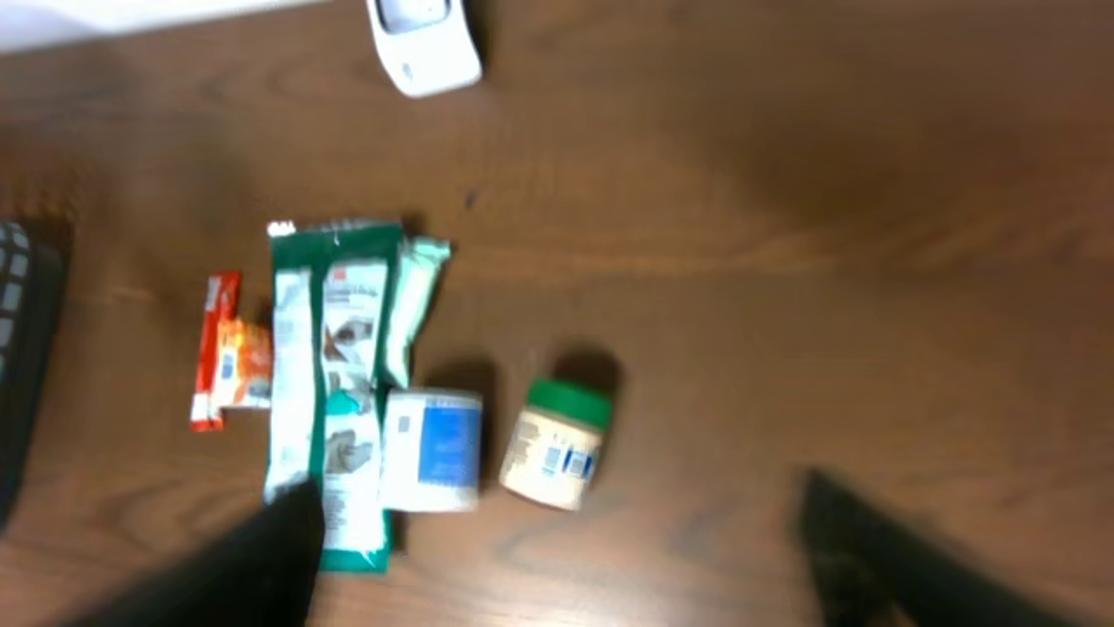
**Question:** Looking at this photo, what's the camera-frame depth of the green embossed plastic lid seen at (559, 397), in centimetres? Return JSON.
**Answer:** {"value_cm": 40}

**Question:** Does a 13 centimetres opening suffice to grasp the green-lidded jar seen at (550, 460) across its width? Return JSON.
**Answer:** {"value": true}

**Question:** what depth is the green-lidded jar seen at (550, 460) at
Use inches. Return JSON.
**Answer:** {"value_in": 15}

